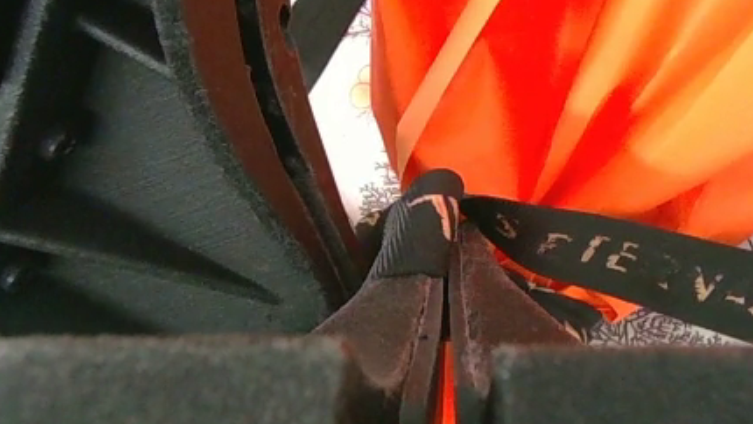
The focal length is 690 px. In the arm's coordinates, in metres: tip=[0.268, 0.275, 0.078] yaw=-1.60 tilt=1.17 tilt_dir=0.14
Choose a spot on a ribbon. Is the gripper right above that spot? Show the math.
Ribbon: pixel (682, 281)
Spot straight below the gripper: (449, 234)
Gap right in the image: about 0.045 m
Gap up in the image: about -0.009 m
Image right, in the arm's axes = (cos(yaw), sin(yaw)) = (cos(-1.60), sin(-1.60)) = (-0.029, -1.000)
Image up, in the arm's axes = (-sin(yaw), cos(yaw)) = (1.000, -0.029)
Move = gap right * image right + gap up * image up = 0.045 * (-0.029, -1.000) + (-0.009) * (1.000, -0.029) = (-0.010, -0.045) m
Target = tip + move = (0.268, 0.275) + (-0.010, -0.045) = (0.258, 0.230) m
Length of the move = sqrt((-0.010)^2 + (-0.045)^2) = 0.046 m
Lined up (within 0.02 m)? 0.046 >= 0.02, so no
